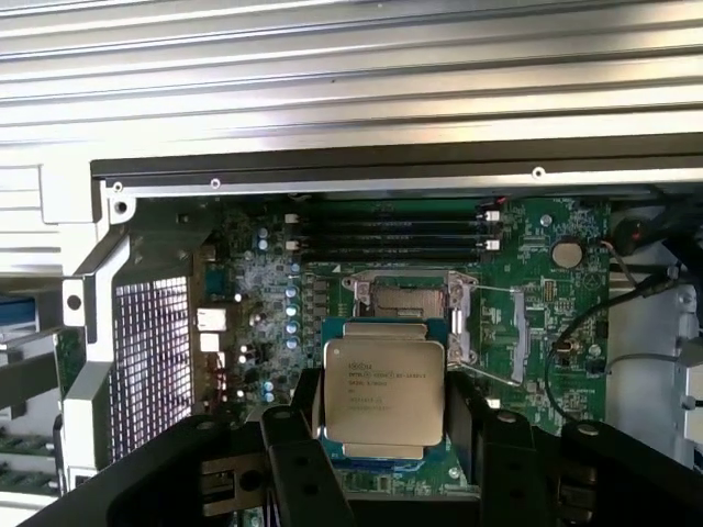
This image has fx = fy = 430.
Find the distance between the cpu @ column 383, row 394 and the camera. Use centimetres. about 13.8 centimetres
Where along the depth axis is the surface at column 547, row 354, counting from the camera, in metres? about 0.320 metres
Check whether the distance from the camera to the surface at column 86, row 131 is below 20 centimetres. nope
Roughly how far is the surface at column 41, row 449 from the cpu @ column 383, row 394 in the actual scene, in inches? about 16.3 inches
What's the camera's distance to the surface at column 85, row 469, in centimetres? about 21.6 centimetres
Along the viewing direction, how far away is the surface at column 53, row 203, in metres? about 0.211 metres
